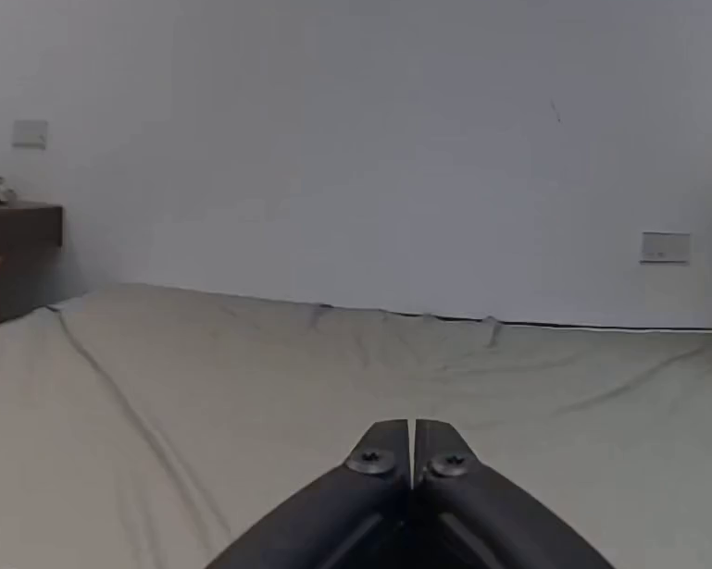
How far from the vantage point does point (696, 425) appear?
0.790 m

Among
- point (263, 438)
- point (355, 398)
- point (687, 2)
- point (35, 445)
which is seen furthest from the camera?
point (687, 2)

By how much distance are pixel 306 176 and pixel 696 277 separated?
4.160ft

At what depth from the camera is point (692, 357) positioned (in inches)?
45.26

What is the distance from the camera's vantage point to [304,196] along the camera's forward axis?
1.564m

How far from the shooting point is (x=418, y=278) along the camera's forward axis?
1.561 m

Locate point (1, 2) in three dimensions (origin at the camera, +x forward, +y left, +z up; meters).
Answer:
(1.578, 1.439, 1.025)

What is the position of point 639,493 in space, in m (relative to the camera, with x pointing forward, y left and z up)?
(0.609, -0.364, -0.294)

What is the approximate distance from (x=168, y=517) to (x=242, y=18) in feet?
4.756

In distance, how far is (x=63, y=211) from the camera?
5.533 ft

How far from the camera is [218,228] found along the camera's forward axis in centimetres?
161.5

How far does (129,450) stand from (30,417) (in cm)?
18.9

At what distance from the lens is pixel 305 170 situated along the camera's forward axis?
5.084 ft

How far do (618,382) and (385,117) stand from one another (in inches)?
38.31

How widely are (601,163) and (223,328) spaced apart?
116.4 cm

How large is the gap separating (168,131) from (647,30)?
5.123 feet

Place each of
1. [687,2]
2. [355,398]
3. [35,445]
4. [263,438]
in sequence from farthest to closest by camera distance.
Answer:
[687,2] > [355,398] > [263,438] > [35,445]

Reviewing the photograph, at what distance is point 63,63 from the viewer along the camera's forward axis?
1.589m

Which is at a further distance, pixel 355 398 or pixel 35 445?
pixel 355 398

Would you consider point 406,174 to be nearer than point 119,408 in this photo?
No

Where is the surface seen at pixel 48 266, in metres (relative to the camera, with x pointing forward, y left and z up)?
(1.725, 1.114, 0.026)

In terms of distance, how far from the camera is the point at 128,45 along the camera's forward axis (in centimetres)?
155.0
